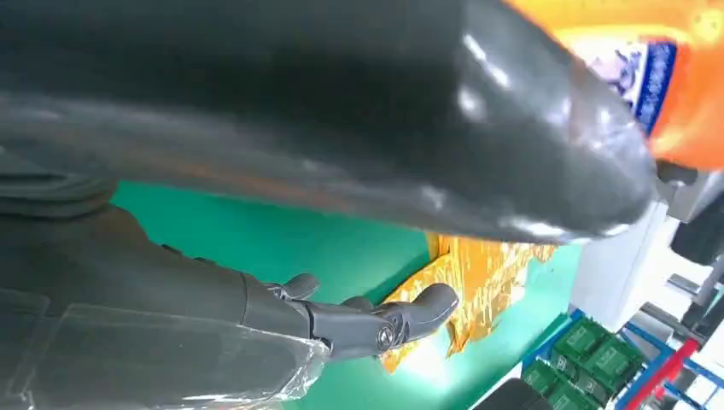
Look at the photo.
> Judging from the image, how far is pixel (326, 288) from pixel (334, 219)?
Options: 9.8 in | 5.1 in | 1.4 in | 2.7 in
2.7 in
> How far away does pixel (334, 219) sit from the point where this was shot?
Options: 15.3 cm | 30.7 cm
30.7 cm
